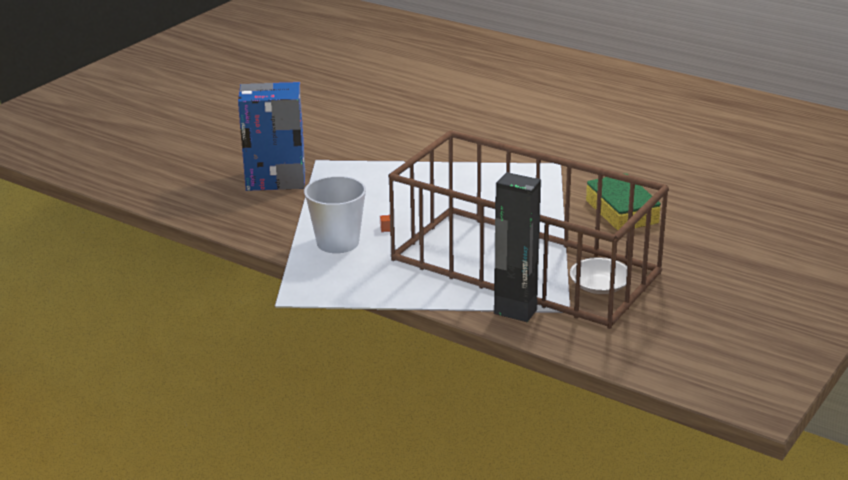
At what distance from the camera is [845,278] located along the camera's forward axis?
6.428 ft

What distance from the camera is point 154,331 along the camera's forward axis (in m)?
3.144

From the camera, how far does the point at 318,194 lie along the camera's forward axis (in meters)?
2.052

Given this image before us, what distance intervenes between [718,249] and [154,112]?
105.0 centimetres

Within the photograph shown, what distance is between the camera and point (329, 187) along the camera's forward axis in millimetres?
2059

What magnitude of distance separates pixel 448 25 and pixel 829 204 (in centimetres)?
97.8

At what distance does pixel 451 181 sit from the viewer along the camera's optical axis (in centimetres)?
210.4

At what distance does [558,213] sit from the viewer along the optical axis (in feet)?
6.994

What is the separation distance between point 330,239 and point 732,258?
58.6cm

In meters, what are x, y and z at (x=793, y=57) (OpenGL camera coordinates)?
(0.659, 0.326, -2.466)

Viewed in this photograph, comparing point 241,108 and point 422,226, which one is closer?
point 422,226

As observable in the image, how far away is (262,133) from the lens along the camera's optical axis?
216.6 cm

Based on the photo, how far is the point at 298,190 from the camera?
87.18 inches

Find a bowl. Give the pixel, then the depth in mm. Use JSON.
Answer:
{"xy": [599, 275], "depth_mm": 1963}

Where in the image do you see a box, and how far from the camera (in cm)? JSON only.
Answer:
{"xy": [272, 136], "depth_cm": 216.9}

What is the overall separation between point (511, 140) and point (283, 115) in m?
0.425

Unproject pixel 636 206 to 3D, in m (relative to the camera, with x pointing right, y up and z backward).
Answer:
(0.320, 0.050, -2.078)

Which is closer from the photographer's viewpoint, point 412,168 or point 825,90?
point 412,168

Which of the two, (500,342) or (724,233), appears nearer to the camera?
(500,342)
